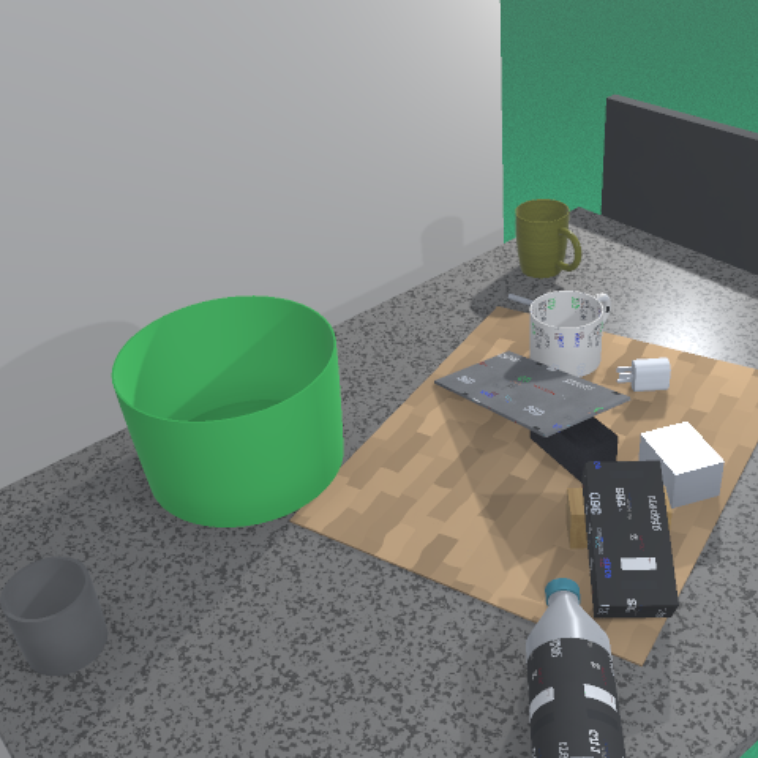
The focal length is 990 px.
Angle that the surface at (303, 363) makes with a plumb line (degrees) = 3
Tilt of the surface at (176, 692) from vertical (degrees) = 90
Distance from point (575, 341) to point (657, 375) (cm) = 10.0
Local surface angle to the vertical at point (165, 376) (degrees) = 3
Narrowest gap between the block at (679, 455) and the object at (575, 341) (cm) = 17.2
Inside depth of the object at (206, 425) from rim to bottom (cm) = 14.1
